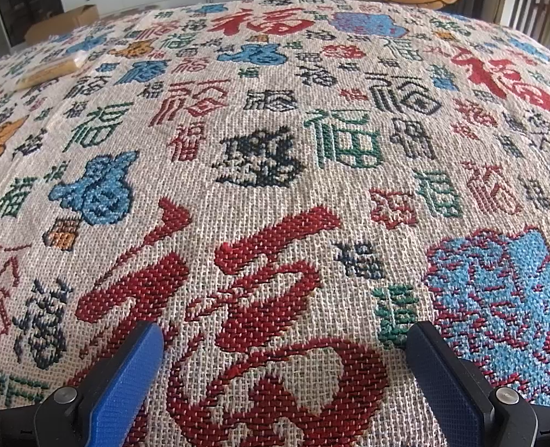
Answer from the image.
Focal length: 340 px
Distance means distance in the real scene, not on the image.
Prompt: how far the spot at pixel 329,430 from the spot at pixel 355,439
Response: 0.9cm

Prompt: quick q: the spot at pixel 530,167 under 30cm from the cam?
Response: Yes

Prompt: If I'm looking through this camera, how far away is the spot at pixel 415,214?
Response: 14.4cm

Prompt: At what distance from the camera does the spot at pixel 355,439 appear?
Response: 8.7cm

